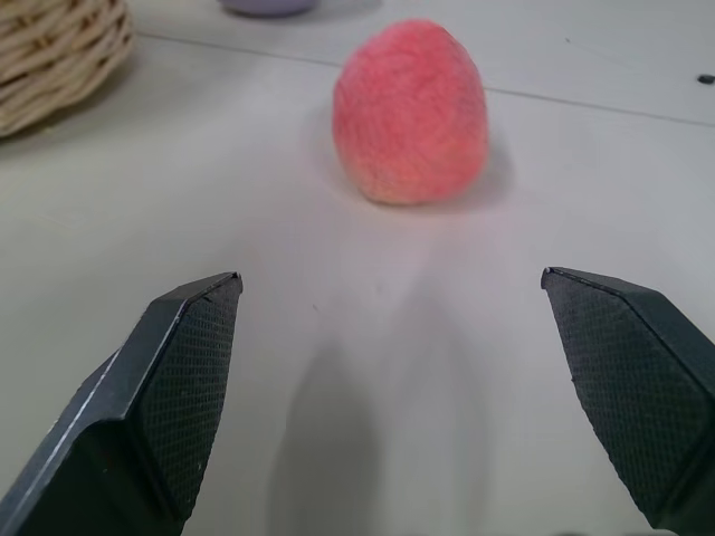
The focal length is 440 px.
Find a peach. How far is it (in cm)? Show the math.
Position in the image: (411, 111)
Opposite edges: (332, 112), (486, 112)
Span in pixels = 486 - 332 = 154 px
True span ≈ 6.1 cm
Distance = focal length × true span / span in pixels = 440 × 6.1 / 154 = 17.4 cm
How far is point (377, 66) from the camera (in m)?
0.16
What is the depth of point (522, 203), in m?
0.19
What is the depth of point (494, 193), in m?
0.19
